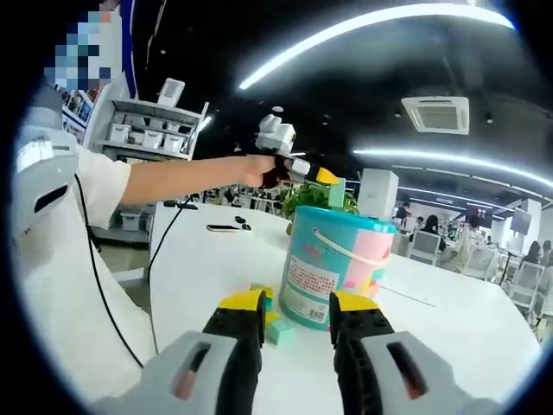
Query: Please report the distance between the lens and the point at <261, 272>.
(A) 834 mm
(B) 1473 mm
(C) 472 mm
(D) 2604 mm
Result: C
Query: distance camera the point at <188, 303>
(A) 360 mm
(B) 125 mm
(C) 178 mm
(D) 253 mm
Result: D
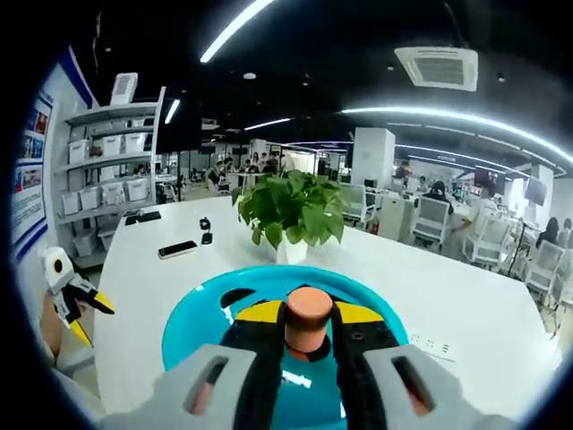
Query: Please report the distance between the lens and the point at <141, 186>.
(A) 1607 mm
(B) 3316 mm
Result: A
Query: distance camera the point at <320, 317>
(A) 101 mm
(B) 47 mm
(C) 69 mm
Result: A
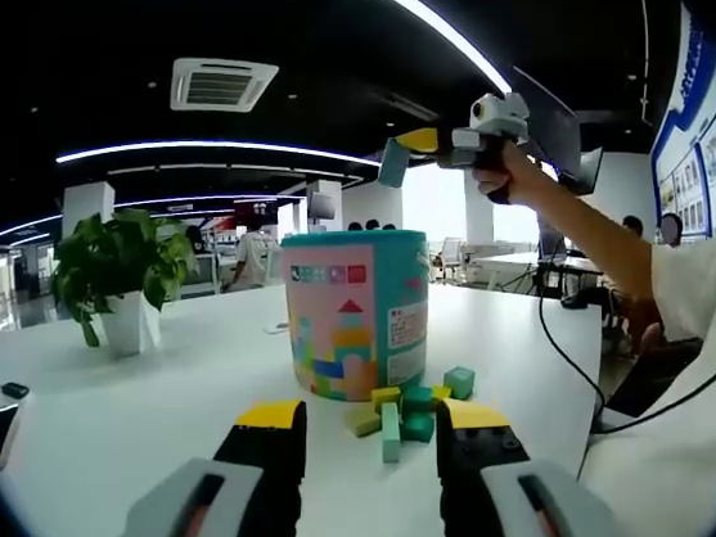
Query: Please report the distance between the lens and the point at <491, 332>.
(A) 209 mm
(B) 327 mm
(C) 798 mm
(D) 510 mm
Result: D
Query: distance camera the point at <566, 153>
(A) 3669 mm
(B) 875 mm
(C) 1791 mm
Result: B
